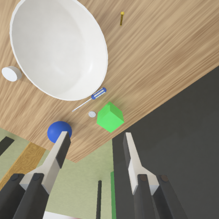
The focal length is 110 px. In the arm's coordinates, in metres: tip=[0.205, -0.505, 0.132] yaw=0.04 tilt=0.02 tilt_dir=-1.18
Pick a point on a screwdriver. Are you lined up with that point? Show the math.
Screwdriver: at (94, 96)
Going straight down, the gripper lands at: (102, 85)
Gap right in the picture ~ -0.019 m
Gap up in the picture ~ -0.024 m
Picture right, in the arm's axes = (cos(yaw), sin(yaw)) = (cos(0.04), sin(0.04)) = (0.999, 0.040)
Picture up, in the arm's axes = (-sin(yaw), cos(yaw)) = (-0.040, 0.999)
Move = gap right * picture right + gap up * picture up = -0.019 * (0.999, 0.040) + (-0.024) * (-0.040, 0.999) = (-0.018, -0.025) m
New position = tip + move = (0.205, -0.505) + (-0.018, -0.025) = (0.187, -0.530) m
Length of the move = sqrt((-0.018)**2 + (-0.025)**2) = 0.031 m
Lined up (within 0.02 m)? 0.031 >= 0.02, so no
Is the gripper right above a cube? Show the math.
Cube: at (110, 117)
Going straight down, the gripper lands at: (102, 85)
Gap right in the picture ~ 0.022 m
Gap up in the picture ~ -0.063 m
Picture right, in the arm's axes = (cos(yaw), sin(yaw)) = (cos(0.04), sin(0.04)) = (0.999, 0.040)
Picture up, in the arm's axes = (-sin(yaw), cos(yaw)) = (-0.040, 0.999)
Move = gap right * picture right + gap up * picture up = 0.022 * (0.999, 0.040) + (-0.063) * (-0.040, 0.999) = (0.024, -0.062) m
New position = tip + move = (0.205, -0.505) + (0.024, -0.062) = (0.229, -0.567) m
Length of the move = sqrt(0.024**2 + (-0.062)**2) = 0.066 m
Lined up (within 0.02 m)? 0.066 >= 0.02, so no
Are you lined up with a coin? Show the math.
Coin: at (92, 114)
Going straight down, the gripper lands at: (102, 85)
Gap right in the picture ~ -0.030 m
Gap up in the picture ~ -0.087 m
Picture right, in the arm's axes = (cos(yaw), sin(yaw)) = (cos(0.04), sin(0.04)) = (0.999, 0.040)
Picture up, in the arm's axes = (-sin(yaw), cos(yaw)) = (-0.040, 0.999)
Move = gap right * picture right + gap up * picture up = -0.030 * (0.999, 0.040) + (-0.087) * (-0.040, 0.999) = (-0.026, -0.088) m
New position = tip + move = (0.205, -0.505) + (-0.026, -0.088) = (0.179, -0.593) m
Length of the move = sqrt((-0.026)**2 + (-0.088)**2) = 0.092 m
Lined up (within 0.02 m)? 0.092 >= 0.02, so no
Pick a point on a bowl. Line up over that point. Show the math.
Bowl: at (59, 47)
Going straight down, the gripper lands at: (102, 85)
Gap right in the picture ~ -0.087 m
Gap up in the picture ~ 0.077 m
Picture right, in the arm's axes = (cos(yaw), sin(yaw)) = (cos(0.04), sin(0.04)) = (0.999, 0.040)
Picture up, in the arm's axes = (-sin(yaw), cos(yaw)) = (-0.040, 0.999)
Move = gap right * picture right + gap up * picture up = -0.087 * (0.999, 0.040) + 0.077 * (-0.040, 0.999) = (-0.090, 0.073) m
New position = tip + move = (0.205, -0.505) + (-0.090, 0.073) = (0.115, -0.432) m
Length of the move = sqrt((-0.090)**2 + 0.073**2) = 0.116 m
Lined up before moving (within 0.02 m)? 0.116 >= 0.02, so no
